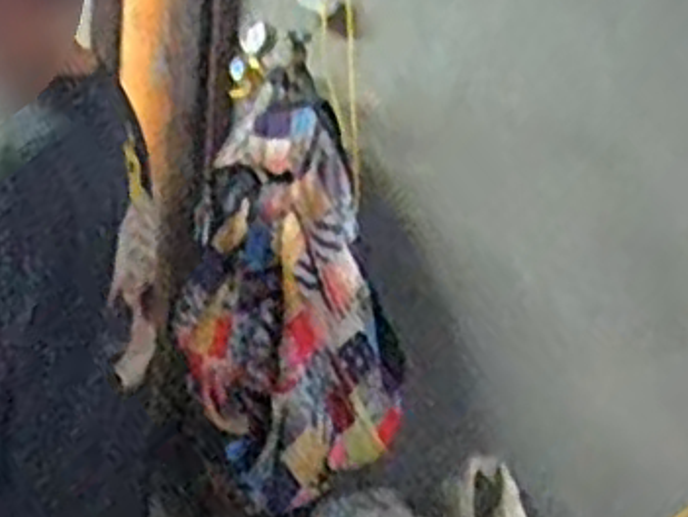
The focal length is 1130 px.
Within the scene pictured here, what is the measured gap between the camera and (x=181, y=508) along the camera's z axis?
1.515m

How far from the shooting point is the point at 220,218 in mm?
1504

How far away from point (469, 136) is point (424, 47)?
0.451ft

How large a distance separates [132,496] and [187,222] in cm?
37.8

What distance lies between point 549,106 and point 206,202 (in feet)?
1.541

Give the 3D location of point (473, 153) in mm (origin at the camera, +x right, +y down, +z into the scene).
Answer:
(178, -145, 1584)

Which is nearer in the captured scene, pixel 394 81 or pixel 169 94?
pixel 394 81

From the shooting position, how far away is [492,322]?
169.0 cm

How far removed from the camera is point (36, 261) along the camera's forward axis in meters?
1.247

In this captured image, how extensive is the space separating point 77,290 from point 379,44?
547mm

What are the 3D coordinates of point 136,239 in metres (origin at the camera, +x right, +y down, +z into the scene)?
(-0.253, -0.023, 1.367)

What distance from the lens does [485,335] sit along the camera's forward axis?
5.574 feet

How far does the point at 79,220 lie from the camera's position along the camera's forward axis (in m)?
1.269

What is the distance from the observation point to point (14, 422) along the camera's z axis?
4.303ft

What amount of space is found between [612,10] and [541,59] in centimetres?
10.9

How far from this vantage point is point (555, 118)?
4.937ft

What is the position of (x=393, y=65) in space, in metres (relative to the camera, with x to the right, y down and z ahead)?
(0.066, -0.262, 1.556)

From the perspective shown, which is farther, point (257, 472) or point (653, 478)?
point (653, 478)

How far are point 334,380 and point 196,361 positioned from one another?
0.589 feet

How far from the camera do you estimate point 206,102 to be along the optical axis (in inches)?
70.68
